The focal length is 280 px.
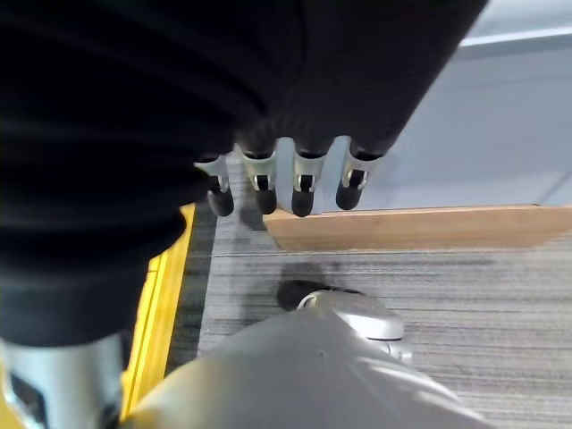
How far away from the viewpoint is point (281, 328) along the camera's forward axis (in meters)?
0.161

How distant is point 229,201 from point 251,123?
0.152 metres

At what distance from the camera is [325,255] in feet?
2.048

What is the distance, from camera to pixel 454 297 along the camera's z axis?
1.825 ft

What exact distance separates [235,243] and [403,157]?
1.423ft

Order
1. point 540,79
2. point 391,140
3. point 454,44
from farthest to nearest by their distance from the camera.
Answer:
point 540,79
point 391,140
point 454,44

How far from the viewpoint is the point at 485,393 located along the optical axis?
1.627 feet

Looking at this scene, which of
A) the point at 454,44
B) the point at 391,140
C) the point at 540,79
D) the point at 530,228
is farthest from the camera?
the point at 530,228

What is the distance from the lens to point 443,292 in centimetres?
56.2

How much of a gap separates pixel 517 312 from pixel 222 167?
0.637 m

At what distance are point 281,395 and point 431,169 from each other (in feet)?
1.056

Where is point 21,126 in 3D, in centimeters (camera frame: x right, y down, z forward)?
(-3.8, -1.5, 4.3)

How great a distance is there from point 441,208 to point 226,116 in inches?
17.31

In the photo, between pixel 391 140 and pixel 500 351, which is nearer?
pixel 391 140

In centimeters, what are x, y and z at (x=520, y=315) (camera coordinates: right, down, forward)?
(46.1, 16.4, 52.5)

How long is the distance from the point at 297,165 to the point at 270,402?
11.2 cm

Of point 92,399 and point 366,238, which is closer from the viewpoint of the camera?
point 92,399

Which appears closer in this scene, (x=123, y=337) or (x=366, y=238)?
(x=123, y=337)

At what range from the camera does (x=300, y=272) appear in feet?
2.037

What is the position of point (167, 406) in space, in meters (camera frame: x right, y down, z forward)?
(-0.032, 0.054, 0.086)

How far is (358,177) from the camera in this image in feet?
0.528

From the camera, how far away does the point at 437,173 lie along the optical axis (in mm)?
343

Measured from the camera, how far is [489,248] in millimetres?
576
